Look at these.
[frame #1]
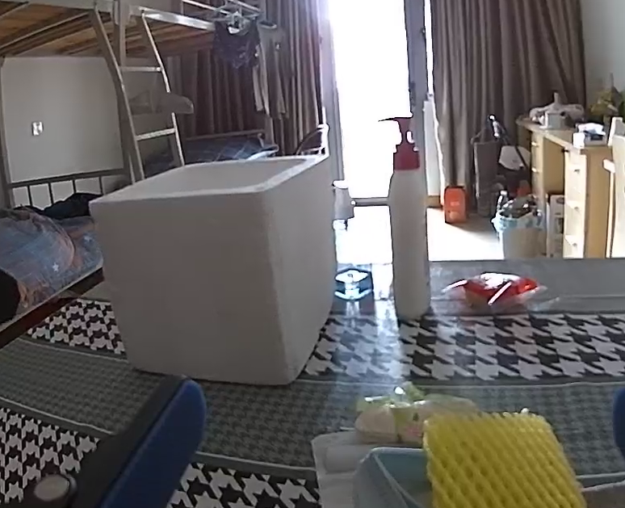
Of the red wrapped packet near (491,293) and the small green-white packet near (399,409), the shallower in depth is the small green-white packet.
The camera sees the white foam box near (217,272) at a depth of 34 cm.
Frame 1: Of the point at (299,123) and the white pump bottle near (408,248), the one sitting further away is the point at (299,123).
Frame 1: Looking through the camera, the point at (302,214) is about 38 cm away.
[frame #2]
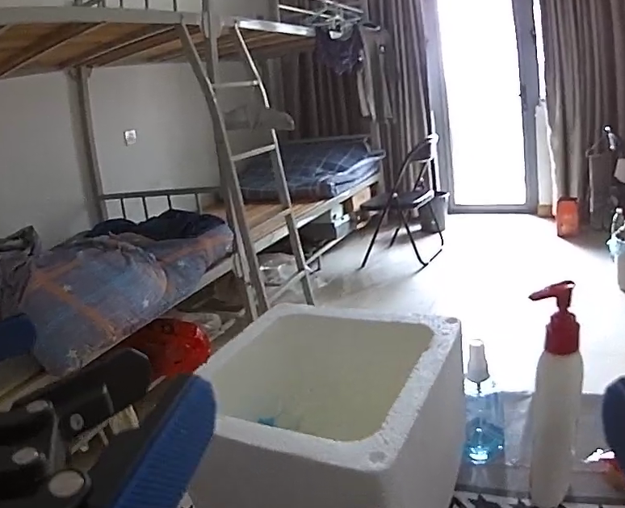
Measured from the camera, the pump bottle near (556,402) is 28 cm away.
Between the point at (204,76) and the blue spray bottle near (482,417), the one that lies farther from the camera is the point at (204,76).
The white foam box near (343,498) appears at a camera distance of 22 cm.
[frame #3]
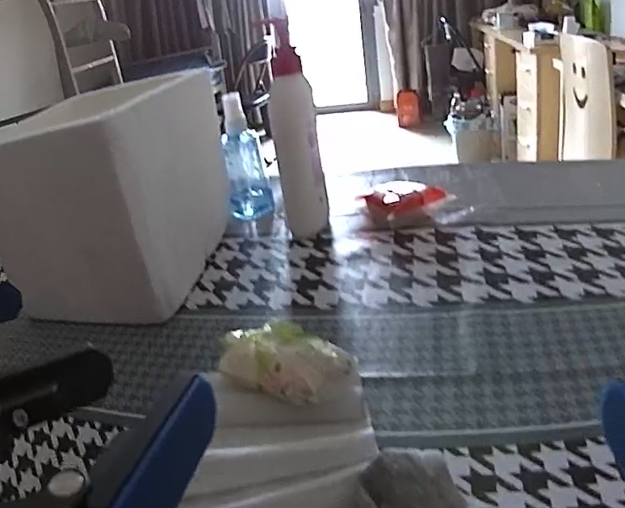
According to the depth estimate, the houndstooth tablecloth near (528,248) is 33 cm from the camera.
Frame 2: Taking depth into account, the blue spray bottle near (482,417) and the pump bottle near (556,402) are 9 cm apart.
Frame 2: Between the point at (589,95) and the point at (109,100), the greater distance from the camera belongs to the point at (589,95).
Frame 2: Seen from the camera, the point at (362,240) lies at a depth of 319 cm.
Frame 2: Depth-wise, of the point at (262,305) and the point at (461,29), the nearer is the point at (262,305).
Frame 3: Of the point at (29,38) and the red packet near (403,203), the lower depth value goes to the red packet near (403,203).
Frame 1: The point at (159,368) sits 39 cm from the camera.
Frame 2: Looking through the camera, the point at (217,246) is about 182 cm away.
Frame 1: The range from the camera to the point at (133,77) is 175 cm.
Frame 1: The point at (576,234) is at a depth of 168 cm.
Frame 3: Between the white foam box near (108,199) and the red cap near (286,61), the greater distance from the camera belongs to the red cap.
